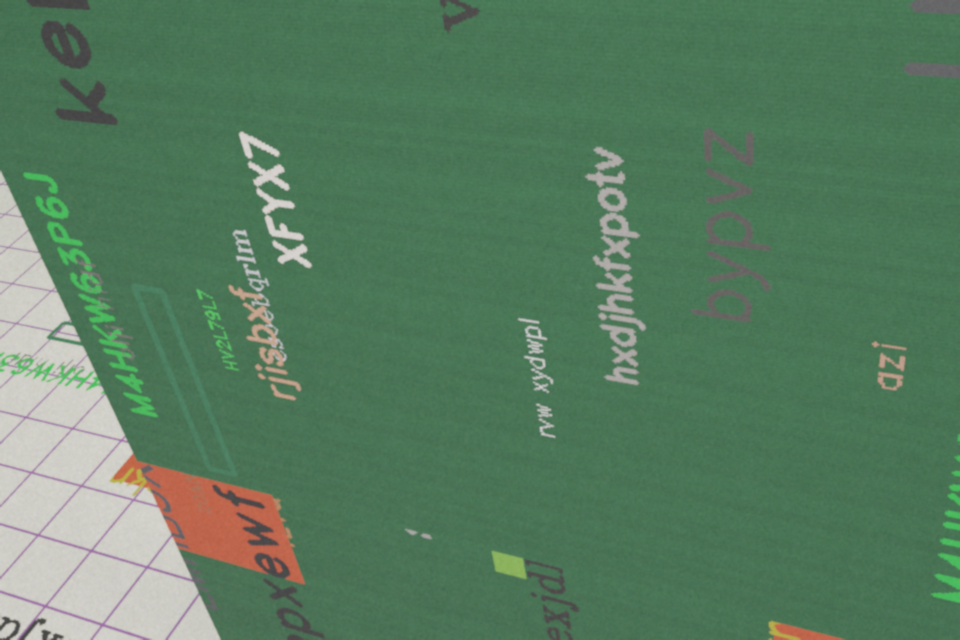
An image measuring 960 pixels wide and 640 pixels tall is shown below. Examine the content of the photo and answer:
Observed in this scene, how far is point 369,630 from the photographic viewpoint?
287 mm

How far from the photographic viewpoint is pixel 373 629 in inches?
11.26

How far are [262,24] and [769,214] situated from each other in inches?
3.26

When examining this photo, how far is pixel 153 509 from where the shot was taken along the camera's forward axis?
40.6 cm

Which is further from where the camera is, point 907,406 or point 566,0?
point 907,406

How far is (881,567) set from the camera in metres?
0.198

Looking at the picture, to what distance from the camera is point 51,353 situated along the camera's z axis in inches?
19.19

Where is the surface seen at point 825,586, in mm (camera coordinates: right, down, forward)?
(63, 49, 207)

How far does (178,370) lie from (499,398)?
0.079 meters

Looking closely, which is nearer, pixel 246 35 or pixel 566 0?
pixel 566 0

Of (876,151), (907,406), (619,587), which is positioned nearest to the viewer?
(876,151)

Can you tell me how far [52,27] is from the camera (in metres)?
0.197

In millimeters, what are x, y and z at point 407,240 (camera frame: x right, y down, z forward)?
(-12, -14, 195)

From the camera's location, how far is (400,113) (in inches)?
7.00

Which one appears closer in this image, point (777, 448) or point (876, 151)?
point (876, 151)

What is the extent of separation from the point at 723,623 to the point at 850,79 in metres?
0.123

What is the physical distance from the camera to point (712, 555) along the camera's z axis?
0.215 m

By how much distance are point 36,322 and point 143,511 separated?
0.473 feet

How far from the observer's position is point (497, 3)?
0.158 m

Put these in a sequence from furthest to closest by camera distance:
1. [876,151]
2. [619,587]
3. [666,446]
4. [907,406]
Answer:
[619,587]
[666,446]
[907,406]
[876,151]

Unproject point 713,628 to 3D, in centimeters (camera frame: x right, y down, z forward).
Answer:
(4.7, 6.2, 22.9)

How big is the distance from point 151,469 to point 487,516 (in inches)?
3.69

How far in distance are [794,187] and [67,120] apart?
13.2cm
